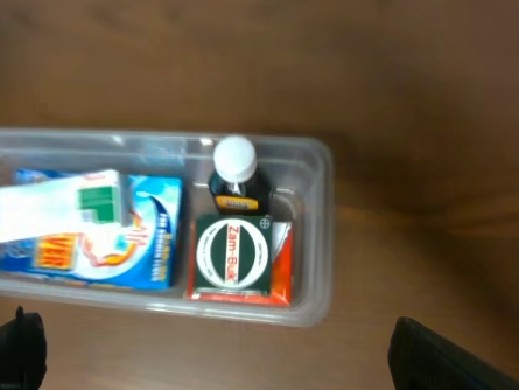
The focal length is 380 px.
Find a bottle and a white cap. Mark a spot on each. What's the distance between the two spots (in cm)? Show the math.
Bottle: at (239, 185), depth ≈ 29.7 cm
White cap: at (235, 155), depth ≈ 27.8 cm
Gap in the image plane ≈ 2.1 cm
Depth gap = 29.7 − 27.8 = 1.9 cm
Total distance = √(gap in the image plane² + depth gap²) = √(2.1² + 1.9²) = 2.8 cm
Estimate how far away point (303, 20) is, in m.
0.431
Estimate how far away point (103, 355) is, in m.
0.364
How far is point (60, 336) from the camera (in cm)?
37.5
